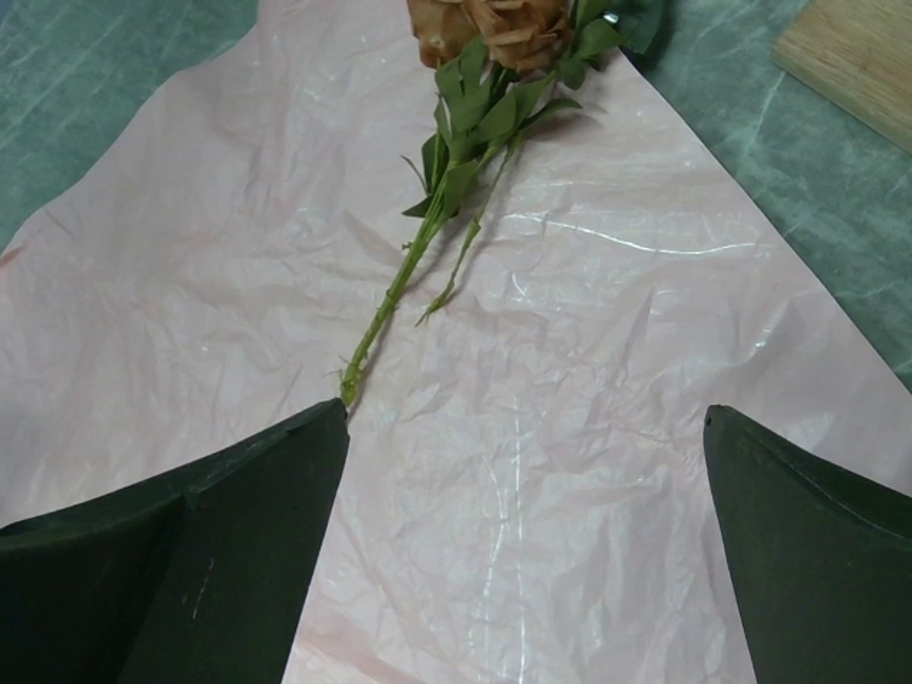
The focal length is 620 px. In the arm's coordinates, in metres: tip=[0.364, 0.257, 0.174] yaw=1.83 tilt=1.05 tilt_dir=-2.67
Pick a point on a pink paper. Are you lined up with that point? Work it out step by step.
Pink paper: pixel (163, 324)
Spot straight below the gripper: (650, 422)
Gap right in the image ≈ -0.324 m
Gap up in the image ≈ 0.065 m
Image right, in the arm's axes = (cos(yaw), sin(yaw)) = (cos(1.83), sin(1.83)) = (-0.256, 0.967)
Image up, in the arm's axes = (-sin(yaw), cos(yaw)) = (-0.967, -0.256)
Move = gap right * image right + gap up * image up = -0.324 * (-0.256, 0.967) + 0.065 * (-0.967, -0.256) = (0.020, -0.330) m
Target = tip + move = (0.364, 0.257) + (0.020, -0.330) = (0.384, -0.073) m
Distance to move = sqrt(0.020^2 + (-0.330)^2) = 0.331 m
Lined up (within 0.02 m)? 0.331 >= 0.02, so no
